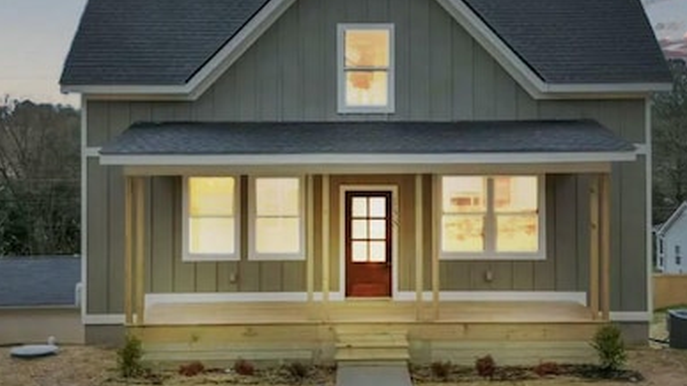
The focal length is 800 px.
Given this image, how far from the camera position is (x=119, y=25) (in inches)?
596

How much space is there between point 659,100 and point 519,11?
27948 mm

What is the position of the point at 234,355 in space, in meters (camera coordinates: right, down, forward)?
(-1.66, 2.46, 12.30)

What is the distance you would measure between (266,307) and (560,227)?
5.28 metres

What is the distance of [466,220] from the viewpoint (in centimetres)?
1395

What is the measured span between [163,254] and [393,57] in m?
5.26

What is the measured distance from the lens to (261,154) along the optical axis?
12214 millimetres

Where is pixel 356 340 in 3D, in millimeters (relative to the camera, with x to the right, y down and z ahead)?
(204, 2232, 12180)

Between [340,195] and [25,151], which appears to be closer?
[340,195]

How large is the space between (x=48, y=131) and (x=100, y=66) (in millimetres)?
27352

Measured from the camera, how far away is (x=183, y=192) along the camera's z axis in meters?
13.9

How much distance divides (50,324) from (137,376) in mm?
11987

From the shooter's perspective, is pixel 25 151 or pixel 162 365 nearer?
pixel 162 365

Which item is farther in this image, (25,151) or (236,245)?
(25,151)

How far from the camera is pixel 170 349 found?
1220 centimetres

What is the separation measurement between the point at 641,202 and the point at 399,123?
177 inches

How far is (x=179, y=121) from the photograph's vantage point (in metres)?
14.1

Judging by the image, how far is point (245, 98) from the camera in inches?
552

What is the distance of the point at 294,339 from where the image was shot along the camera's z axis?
12220mm

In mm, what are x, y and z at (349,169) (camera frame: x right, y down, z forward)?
(97, -372, 12301)

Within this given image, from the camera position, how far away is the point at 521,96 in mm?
14047
